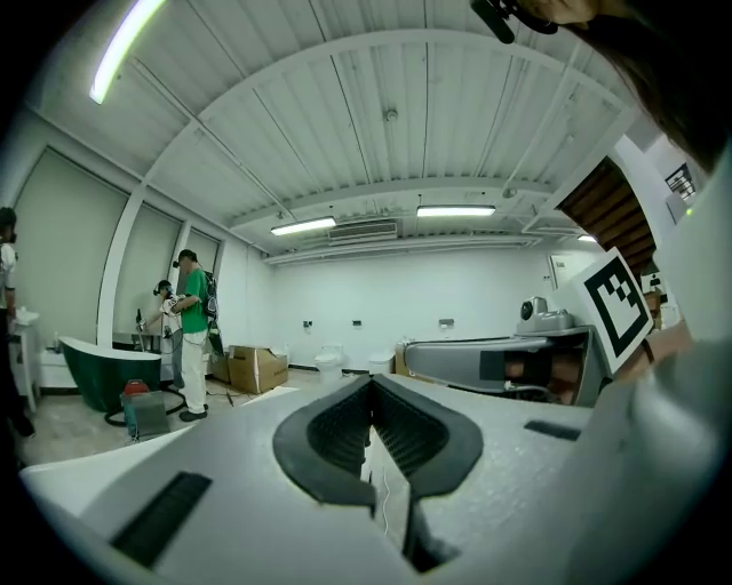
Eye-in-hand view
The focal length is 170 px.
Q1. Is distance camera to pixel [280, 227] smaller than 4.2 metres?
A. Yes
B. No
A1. A.

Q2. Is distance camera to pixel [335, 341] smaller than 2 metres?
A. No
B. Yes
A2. A.

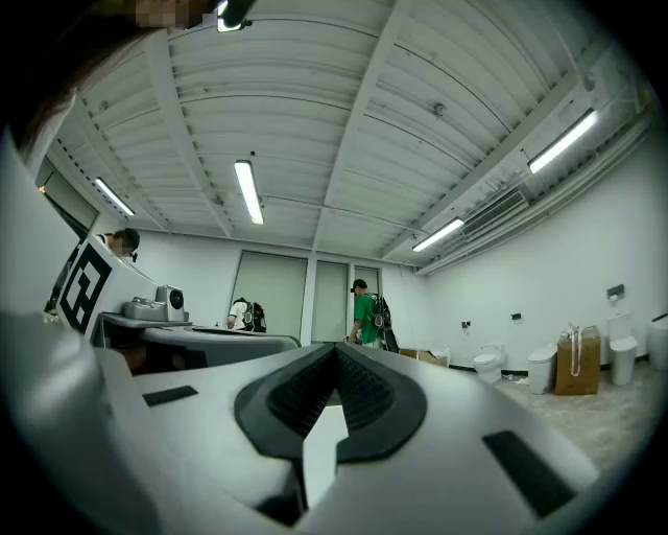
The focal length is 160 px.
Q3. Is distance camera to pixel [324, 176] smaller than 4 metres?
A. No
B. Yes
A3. B.

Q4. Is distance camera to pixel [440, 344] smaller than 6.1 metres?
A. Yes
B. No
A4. A.

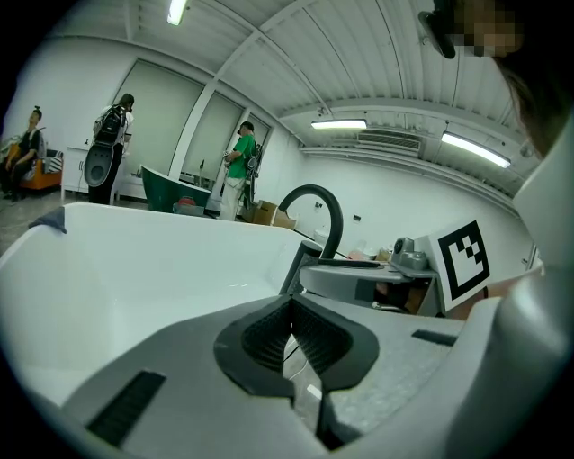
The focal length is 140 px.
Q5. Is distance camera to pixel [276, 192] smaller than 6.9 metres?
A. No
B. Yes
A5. B.

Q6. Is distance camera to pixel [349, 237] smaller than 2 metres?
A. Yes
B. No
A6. B.

